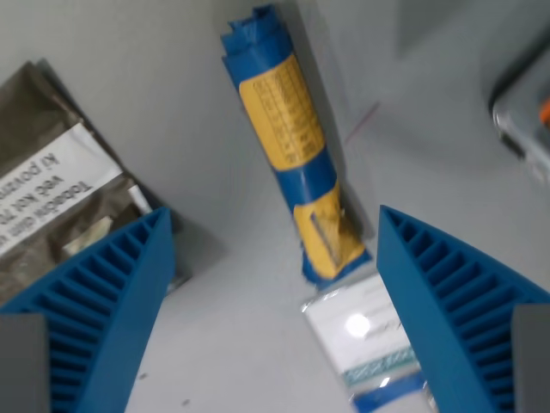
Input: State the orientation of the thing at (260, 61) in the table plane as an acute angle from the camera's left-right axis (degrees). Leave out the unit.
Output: 68
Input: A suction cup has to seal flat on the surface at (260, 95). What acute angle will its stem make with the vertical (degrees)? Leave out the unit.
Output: 28
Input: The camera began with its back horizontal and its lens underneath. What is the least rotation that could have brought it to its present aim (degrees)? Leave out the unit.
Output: 22
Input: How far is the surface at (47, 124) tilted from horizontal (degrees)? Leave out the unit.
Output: 4
